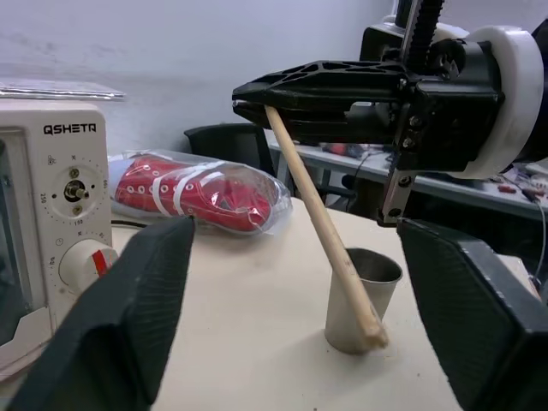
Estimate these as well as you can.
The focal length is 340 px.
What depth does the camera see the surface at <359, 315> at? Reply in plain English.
Measured from the camera, the surface at <359, 315> is 78 mm away.
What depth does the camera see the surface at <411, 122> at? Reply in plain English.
Measured from the camera, the surface at <411, 122> is 143 mm away.
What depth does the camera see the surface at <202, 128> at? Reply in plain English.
Measured from the camera, the surface at <202, 128> is 873 mm away.
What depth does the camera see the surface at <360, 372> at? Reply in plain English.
Measured from the camera, the surface at <360, 372> is 292 mm away.
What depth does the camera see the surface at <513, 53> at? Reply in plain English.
Measured from the camera, the surface at <513, 53> is 133 mm away.
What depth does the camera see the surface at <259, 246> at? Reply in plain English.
Measured from the camera, the surface at <259, 246> is 497 mm away.
